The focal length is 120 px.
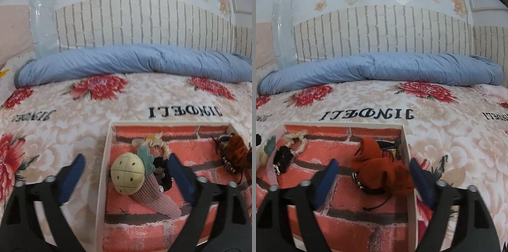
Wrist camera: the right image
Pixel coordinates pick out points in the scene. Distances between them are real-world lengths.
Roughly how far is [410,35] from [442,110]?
0.855 meters

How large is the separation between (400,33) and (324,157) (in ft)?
3.480

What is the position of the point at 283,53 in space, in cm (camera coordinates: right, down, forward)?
(-100.2, -76.9, 73.6)

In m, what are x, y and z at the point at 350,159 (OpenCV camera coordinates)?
(-0.057, 0.062, 0.211)

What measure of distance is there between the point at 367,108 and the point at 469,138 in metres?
0.303

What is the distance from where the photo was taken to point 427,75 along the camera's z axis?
0.581 meters

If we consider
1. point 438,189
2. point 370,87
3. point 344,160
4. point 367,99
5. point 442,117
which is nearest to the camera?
point 438,189

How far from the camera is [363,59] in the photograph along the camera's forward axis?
60.2 centimetres

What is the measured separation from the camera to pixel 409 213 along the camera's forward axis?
4.97 inches

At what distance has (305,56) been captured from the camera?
837 mm

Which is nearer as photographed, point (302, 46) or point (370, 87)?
point (370, 87)

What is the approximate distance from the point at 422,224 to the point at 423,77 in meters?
0.643

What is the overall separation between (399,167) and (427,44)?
44.00 inches

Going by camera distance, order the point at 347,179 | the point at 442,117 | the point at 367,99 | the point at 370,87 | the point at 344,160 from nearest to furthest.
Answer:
1. the point at 347,179
2. the point at 344,160
3. the point at 442,117
4. the point at 367,99
5. the point at 370,87

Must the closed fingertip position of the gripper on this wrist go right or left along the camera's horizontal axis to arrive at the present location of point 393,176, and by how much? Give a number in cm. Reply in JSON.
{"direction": "right", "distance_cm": 2.1}

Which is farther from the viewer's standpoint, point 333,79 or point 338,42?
point 338,42

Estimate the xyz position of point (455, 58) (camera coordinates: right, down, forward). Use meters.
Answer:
(0.493, -0.440, 0.585)

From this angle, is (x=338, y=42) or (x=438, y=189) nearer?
(x=438, y=189)

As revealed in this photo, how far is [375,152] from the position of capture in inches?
6.14

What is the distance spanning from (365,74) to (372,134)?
454 millimetres

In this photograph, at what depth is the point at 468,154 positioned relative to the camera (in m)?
0.208

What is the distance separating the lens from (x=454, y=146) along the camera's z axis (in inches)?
9.19

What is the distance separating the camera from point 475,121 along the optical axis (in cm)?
30.8

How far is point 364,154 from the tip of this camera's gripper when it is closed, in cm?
2.2

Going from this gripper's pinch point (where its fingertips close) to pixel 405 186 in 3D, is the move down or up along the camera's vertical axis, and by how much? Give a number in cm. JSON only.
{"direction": "down", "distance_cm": 3.4}

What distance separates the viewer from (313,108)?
38.6 centimetres

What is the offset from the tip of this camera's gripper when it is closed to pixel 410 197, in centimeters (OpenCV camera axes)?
(4.9, 5.8, 0.8)
